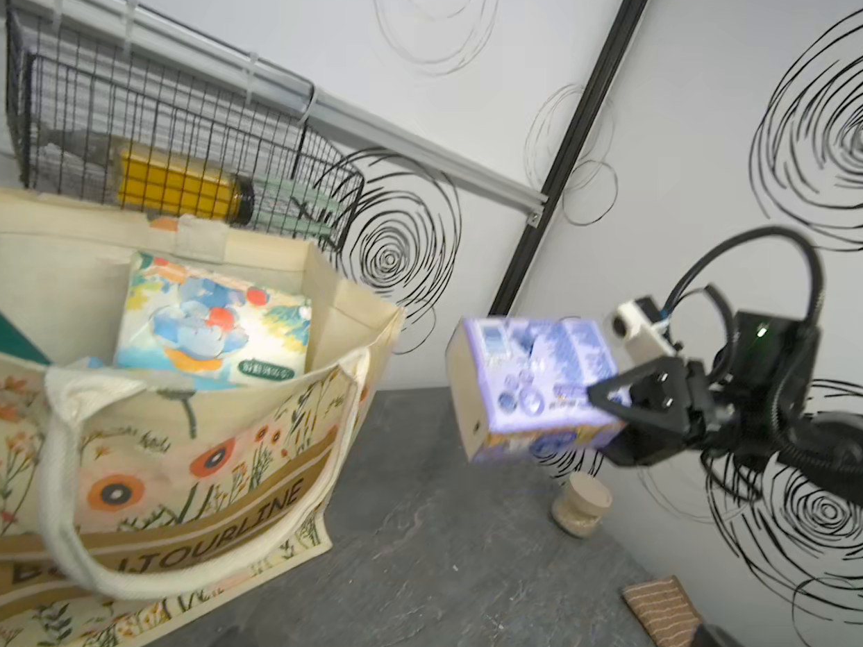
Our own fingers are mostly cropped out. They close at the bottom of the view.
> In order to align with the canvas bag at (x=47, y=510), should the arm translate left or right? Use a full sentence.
Relative to the end effector, the canvas bag at (x=47, y=510) falls on the left.
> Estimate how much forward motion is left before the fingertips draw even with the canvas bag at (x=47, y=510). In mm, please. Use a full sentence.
For the fingertips to be even with the canvas bag at (x=47, y=510), the arm must advance 110 millimeters.
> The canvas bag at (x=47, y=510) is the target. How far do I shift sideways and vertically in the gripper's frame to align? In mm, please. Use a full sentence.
The sideways and vertical offset from the gripper's axis to the canvas bag at (x=47, y=510) is 204 millimeters to the left and 65 millimeters down.
